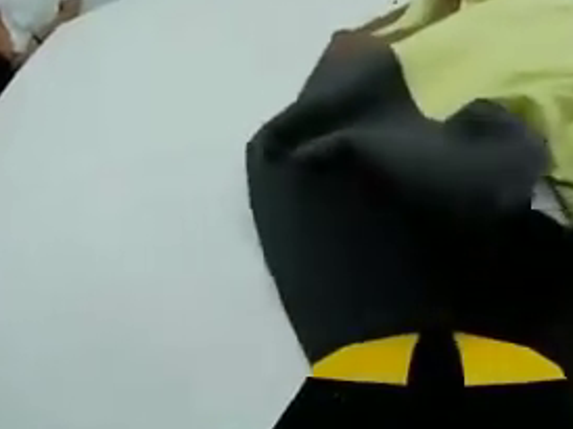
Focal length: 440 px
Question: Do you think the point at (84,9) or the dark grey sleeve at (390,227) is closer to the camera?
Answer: The dark grey sleeve at (390,227) is closest.

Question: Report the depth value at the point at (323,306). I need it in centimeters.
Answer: It's about 14.1 cm away.

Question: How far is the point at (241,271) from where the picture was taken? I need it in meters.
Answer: It's roughly 0.173 m from the lens.

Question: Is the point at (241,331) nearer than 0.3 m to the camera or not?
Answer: yes

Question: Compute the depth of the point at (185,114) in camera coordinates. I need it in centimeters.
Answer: The camera is 28.9 cm from the point at (185,114).

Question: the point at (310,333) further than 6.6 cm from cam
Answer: yes

